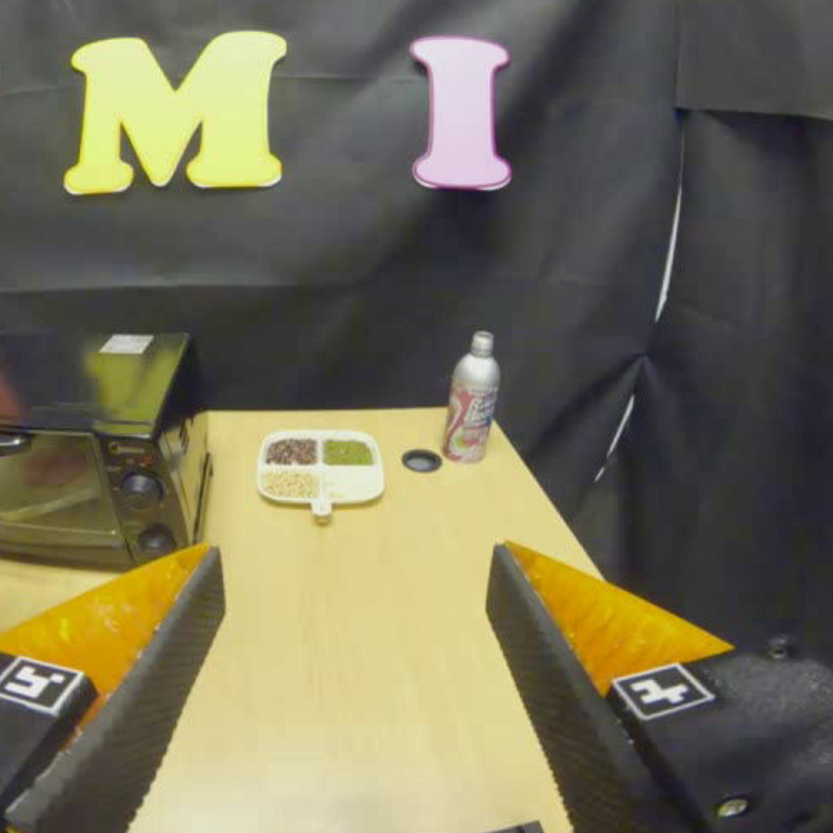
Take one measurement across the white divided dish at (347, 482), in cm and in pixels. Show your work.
True span ≈ 15.4 cm
Edge pixels: (257, 474), (382, 474)
Span in pixels = 382 − 257 = 125 px
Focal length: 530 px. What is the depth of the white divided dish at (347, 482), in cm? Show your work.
Depth = focal length × true span / span in pixels = 530 × 15.4 / 125 = 65.3 cm
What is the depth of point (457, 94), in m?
0.714
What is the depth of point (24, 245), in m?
0.709
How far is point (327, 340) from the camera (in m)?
0.837
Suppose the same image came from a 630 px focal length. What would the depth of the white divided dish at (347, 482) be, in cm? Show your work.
Depth = focal length × true span / span in pixels = 630 × 15.4 / 125 = 77.6 cm
